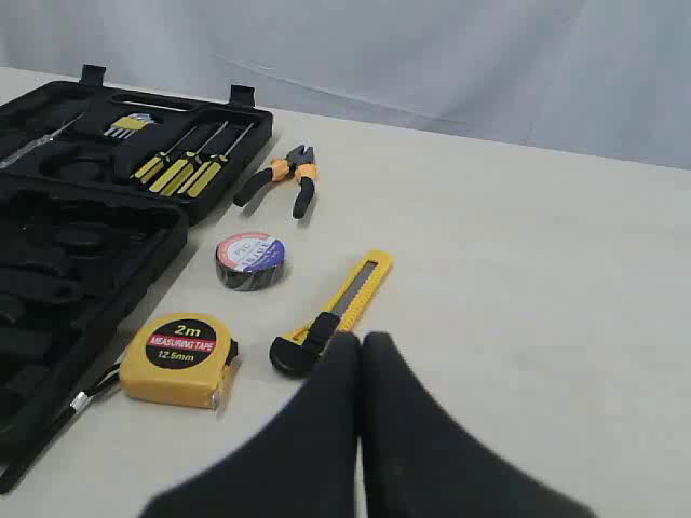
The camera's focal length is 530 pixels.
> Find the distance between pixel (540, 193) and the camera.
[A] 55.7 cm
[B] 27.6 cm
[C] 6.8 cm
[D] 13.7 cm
A
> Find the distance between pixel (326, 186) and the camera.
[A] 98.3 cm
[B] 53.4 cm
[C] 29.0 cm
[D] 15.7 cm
B
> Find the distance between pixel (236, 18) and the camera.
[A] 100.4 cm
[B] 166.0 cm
A
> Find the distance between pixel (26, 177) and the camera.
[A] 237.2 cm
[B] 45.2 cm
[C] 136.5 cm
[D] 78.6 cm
B
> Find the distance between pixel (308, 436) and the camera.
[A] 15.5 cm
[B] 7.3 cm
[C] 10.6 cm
B
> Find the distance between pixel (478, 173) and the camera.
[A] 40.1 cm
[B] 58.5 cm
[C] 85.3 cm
B
